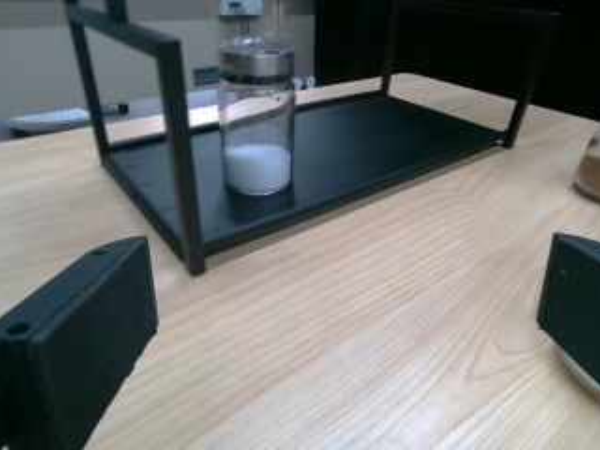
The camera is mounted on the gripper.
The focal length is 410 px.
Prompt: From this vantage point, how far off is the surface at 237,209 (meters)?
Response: ~0.332 m.

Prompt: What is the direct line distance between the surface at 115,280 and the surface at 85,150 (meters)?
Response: ~0.436 m.

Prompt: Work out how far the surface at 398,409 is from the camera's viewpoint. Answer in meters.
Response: ~0.199 m.

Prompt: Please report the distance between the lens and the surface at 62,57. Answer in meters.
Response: ~1.412 m.

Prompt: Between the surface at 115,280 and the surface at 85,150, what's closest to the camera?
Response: The surface at 115,280.

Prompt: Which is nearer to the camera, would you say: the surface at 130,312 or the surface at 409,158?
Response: The surface at 130,312.

